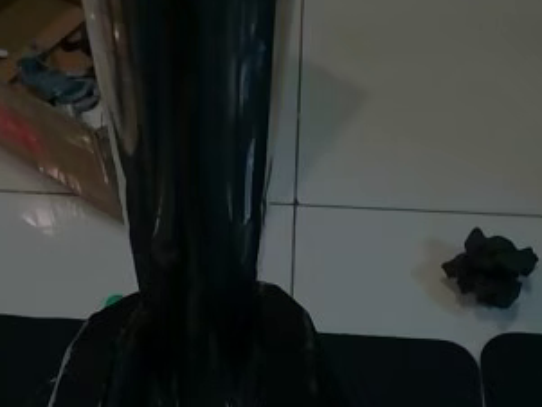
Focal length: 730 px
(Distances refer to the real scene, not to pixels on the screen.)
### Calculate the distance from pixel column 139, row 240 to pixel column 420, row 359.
29.8 in

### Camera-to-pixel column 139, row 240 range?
3.1 in

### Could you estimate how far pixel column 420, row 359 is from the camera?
31.3 in

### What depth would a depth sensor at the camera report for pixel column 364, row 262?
34.5 in

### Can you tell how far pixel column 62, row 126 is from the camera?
31.4 in

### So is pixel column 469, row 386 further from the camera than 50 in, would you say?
no

